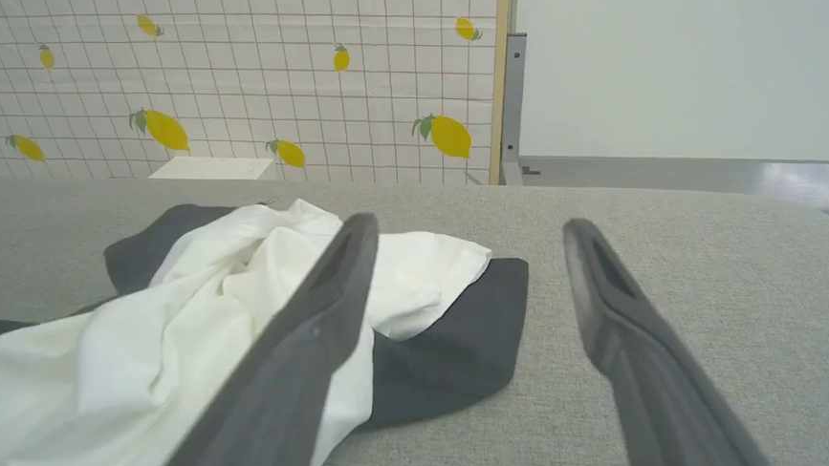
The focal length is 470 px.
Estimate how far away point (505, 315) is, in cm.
27.4
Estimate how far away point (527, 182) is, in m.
1.130
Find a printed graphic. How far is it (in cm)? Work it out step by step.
Position in the image: (450, 136)
Opposite edges: (420, 118), (470, 149)
Span in the image = √((470 - 420)² + (149 - 118)²) = 59 px
Actual span ≈ 11.0 cm
Depth = focal length · actual span / span in the image = 470 · 11.0 / 59 = 87.6 cm
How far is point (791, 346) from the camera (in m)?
0.278
